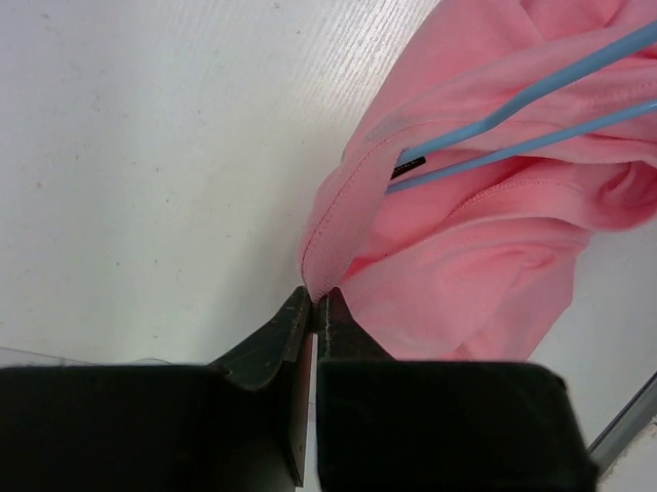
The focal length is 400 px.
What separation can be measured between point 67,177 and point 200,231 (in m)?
0.094

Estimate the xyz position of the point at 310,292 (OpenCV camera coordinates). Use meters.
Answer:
(-0.006, 0.015, 0.133)

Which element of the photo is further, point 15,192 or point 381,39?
point 15,192

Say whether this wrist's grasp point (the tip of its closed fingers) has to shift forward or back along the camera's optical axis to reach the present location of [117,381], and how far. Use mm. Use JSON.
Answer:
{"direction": "back", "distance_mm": 116}

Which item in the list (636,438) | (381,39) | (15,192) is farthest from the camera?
(636,438)

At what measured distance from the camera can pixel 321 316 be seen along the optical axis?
113 millimetres

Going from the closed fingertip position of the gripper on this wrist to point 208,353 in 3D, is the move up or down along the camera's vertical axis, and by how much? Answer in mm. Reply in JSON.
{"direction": "down", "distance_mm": 63}

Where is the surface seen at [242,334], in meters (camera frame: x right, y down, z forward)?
(-0.063, 0.064, 0.295)

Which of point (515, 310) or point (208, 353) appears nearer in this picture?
point (515, 310)

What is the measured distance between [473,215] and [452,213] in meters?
0.012

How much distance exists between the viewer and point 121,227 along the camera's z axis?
0.274m

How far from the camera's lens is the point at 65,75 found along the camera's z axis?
0.248m

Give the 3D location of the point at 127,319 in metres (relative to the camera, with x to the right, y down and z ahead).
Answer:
(-0.148, 0.053, 0.294)

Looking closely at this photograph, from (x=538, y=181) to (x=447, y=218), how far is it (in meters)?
0.051

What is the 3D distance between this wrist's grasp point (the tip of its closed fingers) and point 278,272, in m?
0.134

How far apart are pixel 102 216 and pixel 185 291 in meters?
0.075

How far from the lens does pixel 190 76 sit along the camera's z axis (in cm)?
24.6

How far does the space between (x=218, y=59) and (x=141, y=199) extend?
0.340 ft

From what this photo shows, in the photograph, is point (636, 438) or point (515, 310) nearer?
point (515, 310)

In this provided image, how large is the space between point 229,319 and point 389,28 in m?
0.218

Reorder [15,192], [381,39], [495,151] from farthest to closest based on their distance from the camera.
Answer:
[15,192], [381,39], [495,151]

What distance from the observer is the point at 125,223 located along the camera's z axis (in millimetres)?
274

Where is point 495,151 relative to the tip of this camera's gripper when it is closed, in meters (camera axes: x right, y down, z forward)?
(0.091, -0.066, 0.055)

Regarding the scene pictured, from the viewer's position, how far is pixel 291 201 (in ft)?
0.871

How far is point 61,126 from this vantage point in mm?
257

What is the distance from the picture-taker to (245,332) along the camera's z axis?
0.965 feet

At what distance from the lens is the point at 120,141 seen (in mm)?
258
